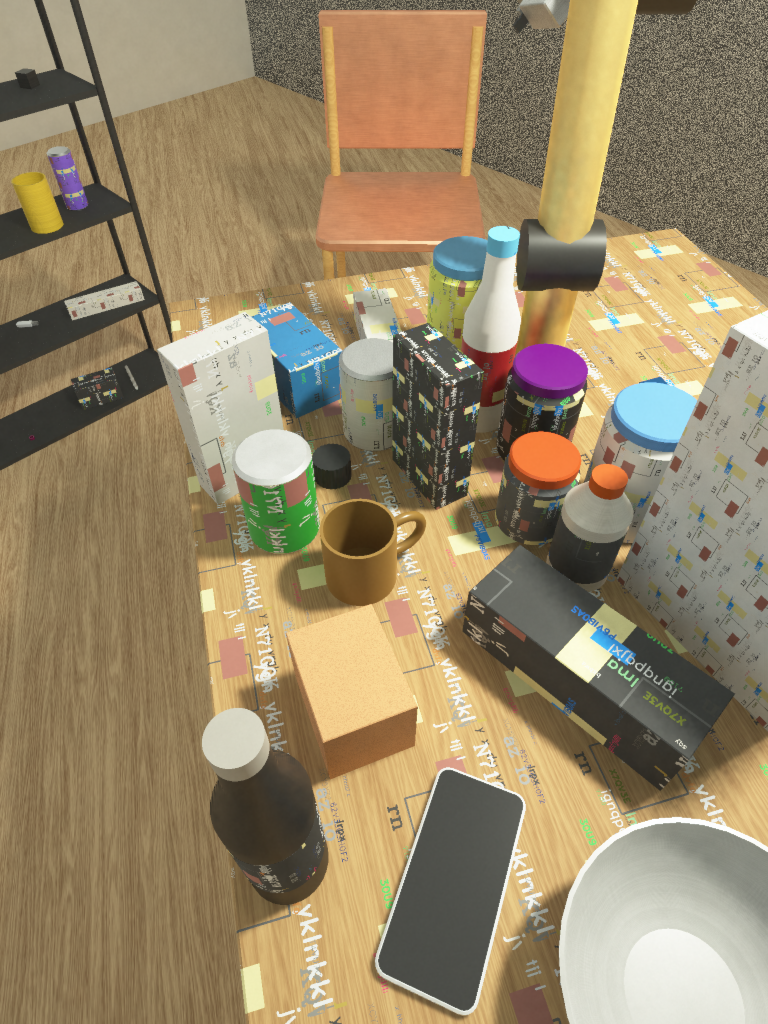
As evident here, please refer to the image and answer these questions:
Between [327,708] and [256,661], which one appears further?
[256,661]

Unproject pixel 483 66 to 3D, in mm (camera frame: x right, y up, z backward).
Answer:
(419, 1875, -2805)

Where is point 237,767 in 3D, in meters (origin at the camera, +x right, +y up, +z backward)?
(-0.068, -0.119, -0.311)

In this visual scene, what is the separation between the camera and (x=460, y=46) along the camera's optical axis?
1.710 meters

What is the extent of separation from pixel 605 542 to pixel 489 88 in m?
2.913

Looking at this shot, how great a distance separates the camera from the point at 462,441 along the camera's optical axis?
25.89 inches

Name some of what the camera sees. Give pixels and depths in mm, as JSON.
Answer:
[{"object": "cap", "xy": [332, 466], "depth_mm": 720}, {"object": "can", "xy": [367, 393], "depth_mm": 707}]

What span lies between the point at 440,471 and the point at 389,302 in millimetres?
340

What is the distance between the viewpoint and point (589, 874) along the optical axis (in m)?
0.438

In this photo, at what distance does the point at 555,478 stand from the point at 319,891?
1.277 feet

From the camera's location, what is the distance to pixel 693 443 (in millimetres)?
504

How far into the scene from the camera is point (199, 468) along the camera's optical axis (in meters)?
0.706

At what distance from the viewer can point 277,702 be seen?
1.892ft

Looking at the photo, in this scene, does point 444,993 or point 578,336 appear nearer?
point 444,993

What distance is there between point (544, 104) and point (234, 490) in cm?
268.3

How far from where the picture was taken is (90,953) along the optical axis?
1096 millimetres

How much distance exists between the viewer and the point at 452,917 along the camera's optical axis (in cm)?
46.4

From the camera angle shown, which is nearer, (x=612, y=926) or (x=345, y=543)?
(x=612, y=926)
